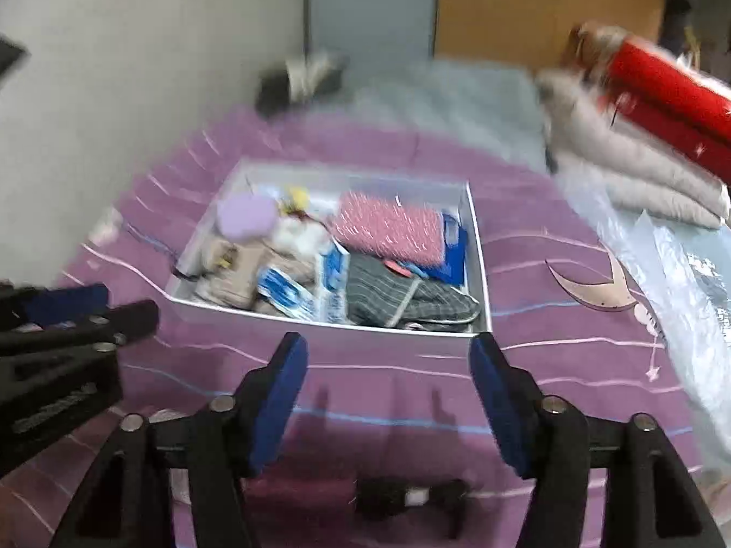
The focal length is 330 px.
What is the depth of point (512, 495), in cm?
14.6
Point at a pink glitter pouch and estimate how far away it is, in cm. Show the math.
Location: (384, 228)
Edges: (335, 217), (443, 240)
Apparent size = √((443 - 335)² + (240 - 217)²) = 110 px
Actual size ≈ 10.0 cm
Distance from the camera = focal length × actual size / apparent size = 330 × 10.0 / 110 = 30.0 cm
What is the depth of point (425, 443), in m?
0.176
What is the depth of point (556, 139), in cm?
69.0
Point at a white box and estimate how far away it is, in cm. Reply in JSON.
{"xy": [450, 197], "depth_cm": 37.7}
